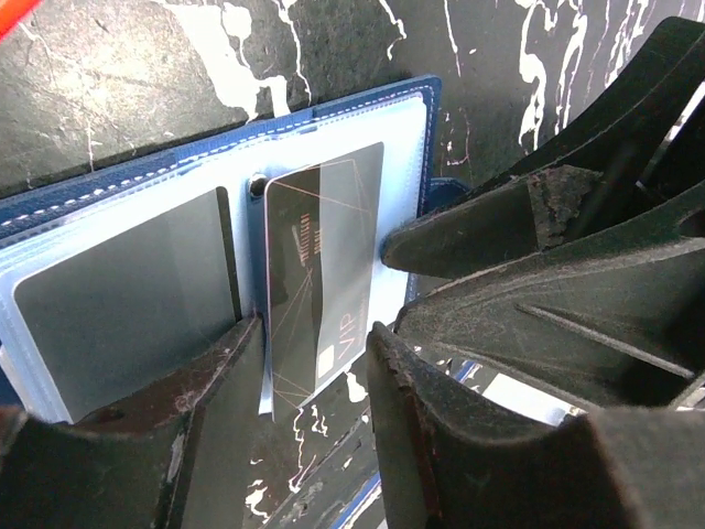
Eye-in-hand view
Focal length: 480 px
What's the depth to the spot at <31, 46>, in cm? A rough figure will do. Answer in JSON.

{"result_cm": 8}

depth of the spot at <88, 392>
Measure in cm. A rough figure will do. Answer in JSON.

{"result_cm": 11}

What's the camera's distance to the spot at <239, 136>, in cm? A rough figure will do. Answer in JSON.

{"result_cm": 12}

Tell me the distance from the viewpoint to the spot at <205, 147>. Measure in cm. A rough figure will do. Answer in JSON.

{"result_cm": 11}

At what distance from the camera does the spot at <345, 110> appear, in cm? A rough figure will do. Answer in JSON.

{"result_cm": 14}

